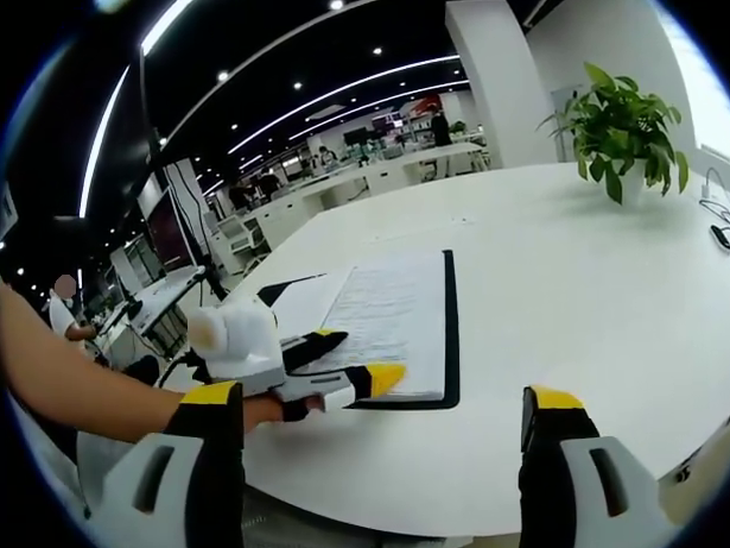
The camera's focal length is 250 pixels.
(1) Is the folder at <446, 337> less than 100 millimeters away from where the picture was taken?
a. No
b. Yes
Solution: a
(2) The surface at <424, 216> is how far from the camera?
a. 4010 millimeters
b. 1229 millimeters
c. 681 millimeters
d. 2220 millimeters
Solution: c
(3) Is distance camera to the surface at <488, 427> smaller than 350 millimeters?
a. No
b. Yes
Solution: b
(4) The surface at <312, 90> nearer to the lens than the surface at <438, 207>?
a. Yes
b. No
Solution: b
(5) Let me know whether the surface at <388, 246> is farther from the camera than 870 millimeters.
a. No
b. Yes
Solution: a
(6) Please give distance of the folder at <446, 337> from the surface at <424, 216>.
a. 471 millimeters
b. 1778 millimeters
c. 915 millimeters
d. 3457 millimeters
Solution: a
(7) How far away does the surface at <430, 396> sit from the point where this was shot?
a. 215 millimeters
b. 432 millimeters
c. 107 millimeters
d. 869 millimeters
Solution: a
